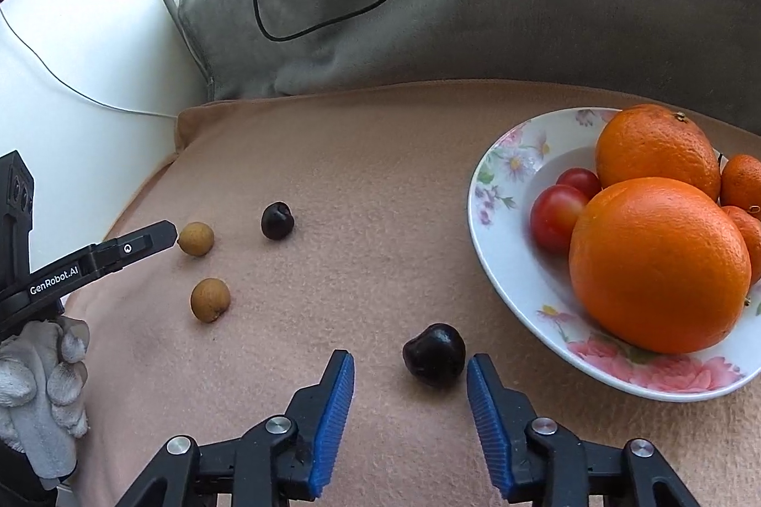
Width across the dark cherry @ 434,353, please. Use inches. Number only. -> 1.0
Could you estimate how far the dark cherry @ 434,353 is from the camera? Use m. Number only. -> 0.129
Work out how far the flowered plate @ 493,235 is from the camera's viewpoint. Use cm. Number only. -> 14.3
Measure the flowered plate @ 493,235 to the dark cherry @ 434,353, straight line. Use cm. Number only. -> 5.6
